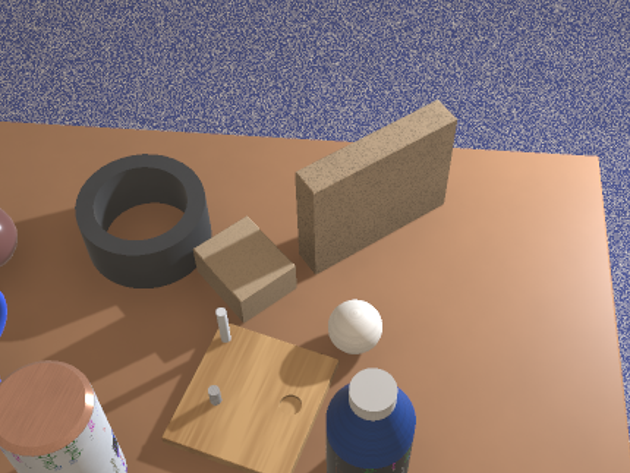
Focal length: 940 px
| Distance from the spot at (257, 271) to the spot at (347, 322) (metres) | 0.09 |
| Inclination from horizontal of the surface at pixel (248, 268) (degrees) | 0 |
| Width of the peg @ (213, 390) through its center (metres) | 0.01 |
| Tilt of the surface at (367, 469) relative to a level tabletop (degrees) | 90 |
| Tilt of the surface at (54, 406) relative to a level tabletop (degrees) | 0 |
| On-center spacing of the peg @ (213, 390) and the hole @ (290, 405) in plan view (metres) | 0.06 |
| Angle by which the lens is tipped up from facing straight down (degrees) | 36 |
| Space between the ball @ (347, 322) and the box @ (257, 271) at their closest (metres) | 0.05 |
